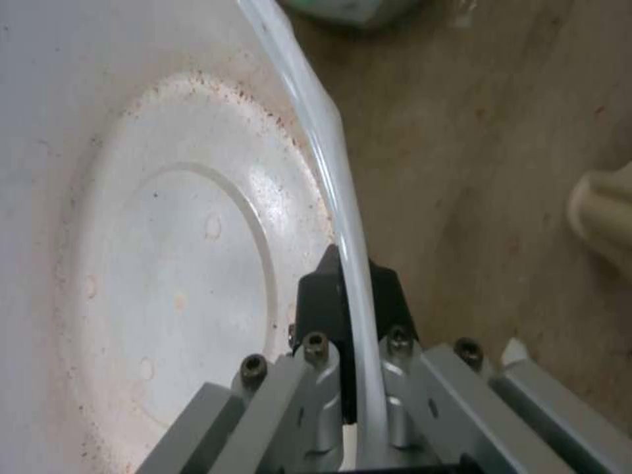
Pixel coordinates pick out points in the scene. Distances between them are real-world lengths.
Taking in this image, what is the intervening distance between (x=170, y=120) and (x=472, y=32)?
0.712 meters

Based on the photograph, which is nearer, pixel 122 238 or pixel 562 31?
pixel 122 238

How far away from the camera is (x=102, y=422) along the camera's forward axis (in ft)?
0.616

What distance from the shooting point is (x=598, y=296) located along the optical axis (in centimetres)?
70.3

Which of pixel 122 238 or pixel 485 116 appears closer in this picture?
pixel 122 238

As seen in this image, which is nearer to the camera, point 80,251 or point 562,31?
point 80,251

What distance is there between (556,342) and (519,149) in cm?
34.9

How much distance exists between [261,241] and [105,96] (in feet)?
0.334

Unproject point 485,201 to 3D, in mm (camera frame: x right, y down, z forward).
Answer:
(391, -66, 736)

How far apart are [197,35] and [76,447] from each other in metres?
0.180

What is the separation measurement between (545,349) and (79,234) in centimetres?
90.5

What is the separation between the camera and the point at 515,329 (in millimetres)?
764

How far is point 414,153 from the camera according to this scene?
765 mm

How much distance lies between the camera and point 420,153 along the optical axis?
761 mm

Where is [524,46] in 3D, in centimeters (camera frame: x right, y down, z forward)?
(43.3, -29.9, 65.9)

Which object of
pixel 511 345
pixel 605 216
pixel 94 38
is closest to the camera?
pixel 94 38

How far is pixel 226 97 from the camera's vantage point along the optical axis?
0.166m

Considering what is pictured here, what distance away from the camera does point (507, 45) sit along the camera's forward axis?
26.27 inches

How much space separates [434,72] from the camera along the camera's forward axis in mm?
720

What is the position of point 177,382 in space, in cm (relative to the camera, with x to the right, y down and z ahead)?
(-7.8, 6.1, 18.3)

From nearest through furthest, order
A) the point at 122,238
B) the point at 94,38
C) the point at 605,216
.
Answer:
the point at 94,38 < the point at 122,238 < the point at 605,216

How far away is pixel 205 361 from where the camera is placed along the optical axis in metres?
0.179

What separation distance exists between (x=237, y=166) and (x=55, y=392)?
14.4 centimetres
